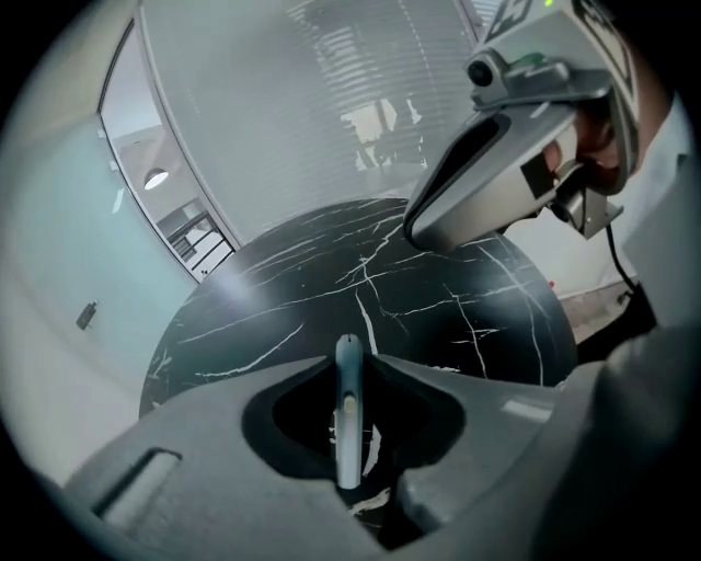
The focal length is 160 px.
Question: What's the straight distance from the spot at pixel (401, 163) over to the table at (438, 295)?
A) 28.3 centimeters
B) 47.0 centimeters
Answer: B

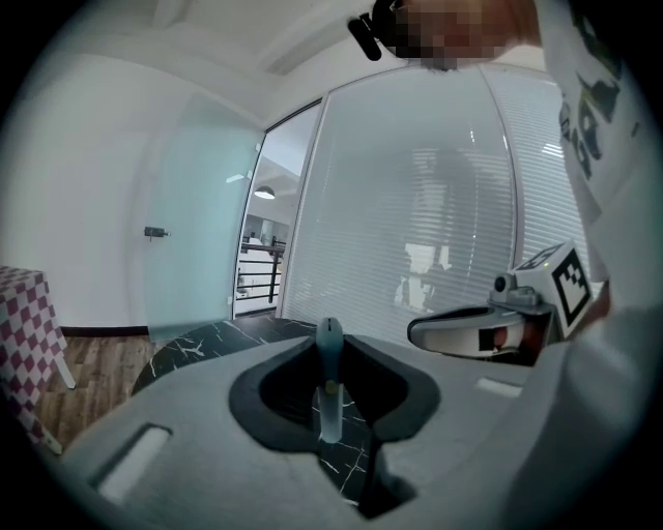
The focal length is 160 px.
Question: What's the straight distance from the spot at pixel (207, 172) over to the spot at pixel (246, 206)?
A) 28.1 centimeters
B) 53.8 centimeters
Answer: B

